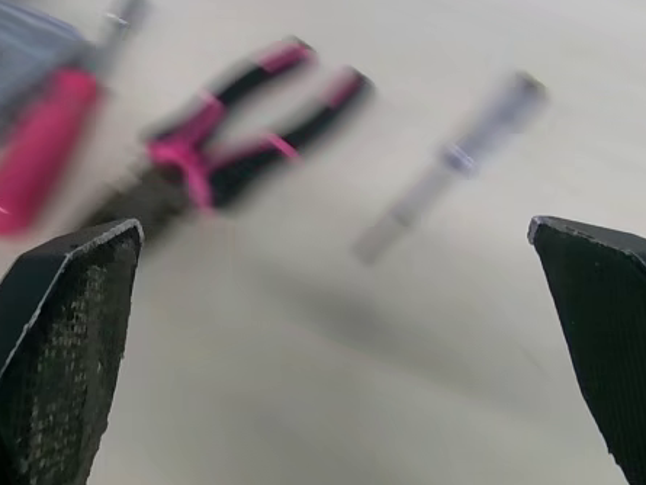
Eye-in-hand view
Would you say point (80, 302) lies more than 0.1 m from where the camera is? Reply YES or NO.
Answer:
NO.
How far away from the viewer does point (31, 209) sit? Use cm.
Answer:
20.1 cm.
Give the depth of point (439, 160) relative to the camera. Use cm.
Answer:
23.9 cm.
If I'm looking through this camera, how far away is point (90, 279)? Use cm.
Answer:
7.6 cm.
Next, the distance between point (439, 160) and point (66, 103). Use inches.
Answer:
6.2 in.
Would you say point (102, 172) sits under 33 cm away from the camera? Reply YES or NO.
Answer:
YES.
